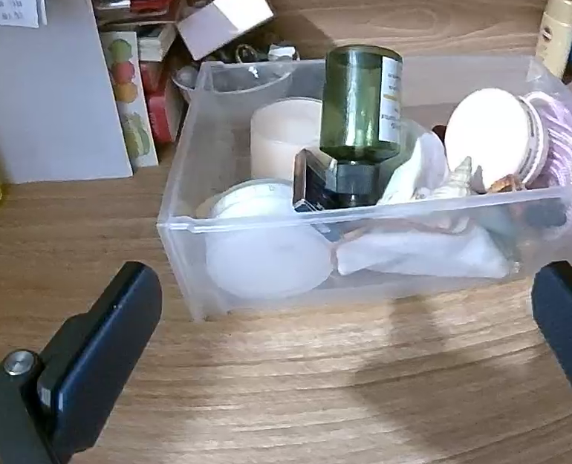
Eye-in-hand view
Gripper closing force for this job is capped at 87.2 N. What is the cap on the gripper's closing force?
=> The closing force is capped at 87.2 N.
Roughly how far is the candle at x=285, y=136 from the tipped green bottle at x=361, y=110 in the actual scene? Roughly is fine.
=> Approx. 2 inches.
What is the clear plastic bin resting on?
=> A wooden surface
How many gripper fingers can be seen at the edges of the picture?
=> There are two gripper fingers in view.
Out of the tipped green bottle at x=361, y=110 and the white paper at x=51, y=73, which one is the farther away?
=> The white paper.
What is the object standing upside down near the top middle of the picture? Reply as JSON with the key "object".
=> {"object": "green bottle with a black cap"}
